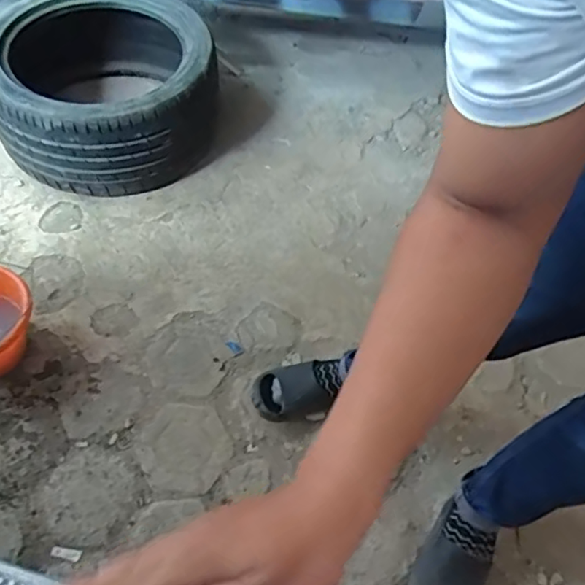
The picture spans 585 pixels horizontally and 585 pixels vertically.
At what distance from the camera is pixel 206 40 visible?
1.450 metres

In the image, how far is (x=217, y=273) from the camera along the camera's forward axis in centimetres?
139.6

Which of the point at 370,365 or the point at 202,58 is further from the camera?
the point at 202,58

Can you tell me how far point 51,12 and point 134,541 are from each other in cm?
139.0

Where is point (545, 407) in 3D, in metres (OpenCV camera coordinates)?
(0.568, 0.261, 1.306)

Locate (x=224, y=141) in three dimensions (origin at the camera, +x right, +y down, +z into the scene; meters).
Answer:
(-0.200, -0.436, 1.633)

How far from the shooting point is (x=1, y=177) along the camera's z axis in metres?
1.488

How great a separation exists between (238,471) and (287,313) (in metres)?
0.398

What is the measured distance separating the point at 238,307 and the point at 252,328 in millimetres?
66

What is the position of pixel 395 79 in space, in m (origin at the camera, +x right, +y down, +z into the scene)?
(0.315, -0.658, 1.803)

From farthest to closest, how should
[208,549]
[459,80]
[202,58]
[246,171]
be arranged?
[246,171]
[202,58]
[459,80]
[208,549]

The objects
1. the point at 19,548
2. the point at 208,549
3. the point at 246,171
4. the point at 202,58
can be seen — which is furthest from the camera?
the point at 246,171

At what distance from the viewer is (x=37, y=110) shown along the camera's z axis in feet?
4.239

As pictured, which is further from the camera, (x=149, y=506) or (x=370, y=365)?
(x=149, y=506)

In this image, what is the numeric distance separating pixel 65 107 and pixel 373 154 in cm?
84.5

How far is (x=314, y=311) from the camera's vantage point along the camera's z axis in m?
1.355

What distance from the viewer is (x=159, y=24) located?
1.666 meters

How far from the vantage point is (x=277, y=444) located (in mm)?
1158

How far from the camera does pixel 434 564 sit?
98.6cm

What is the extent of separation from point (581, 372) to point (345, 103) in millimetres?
996

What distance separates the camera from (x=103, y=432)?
1120mm

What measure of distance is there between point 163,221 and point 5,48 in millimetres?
579

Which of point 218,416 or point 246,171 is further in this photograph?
point 246,171
